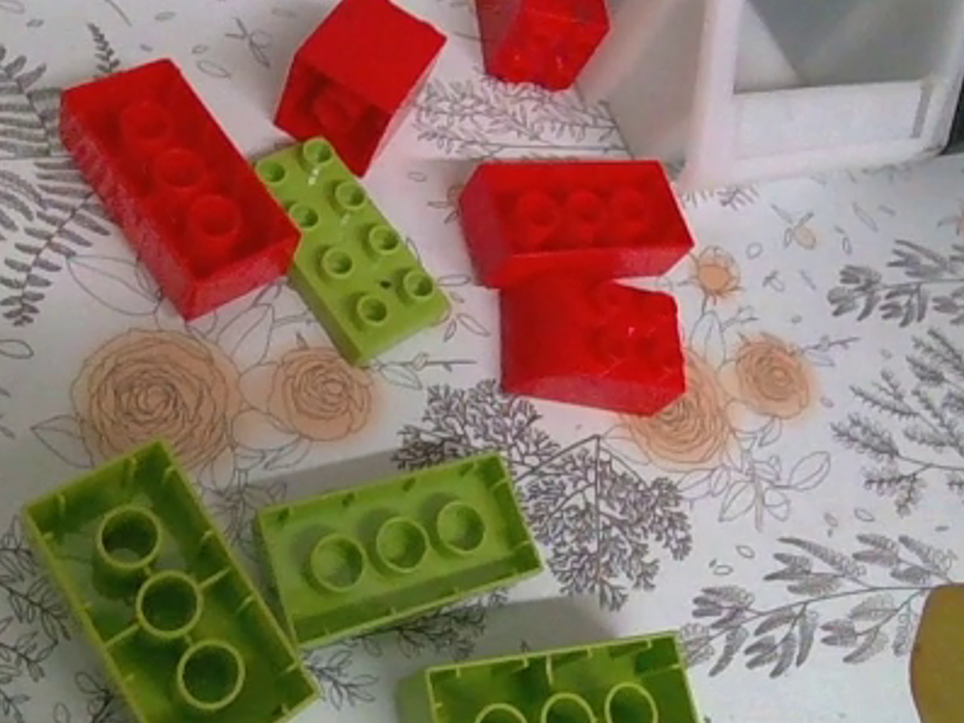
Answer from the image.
If the lime green lego @ <197, 653> rolls and bumps the lime green brick @ <370, 556>, does the lime green brick @ <370, 556> get pushed right or left as the camera sees it?
(A) right
(B) left
Answer: A
Tallying items from right to left across the image, does the lime green brick @ <370, 556> get tallied before the lime green lego @ <197, 653>?
(A) yes
(B) no
Answer: A
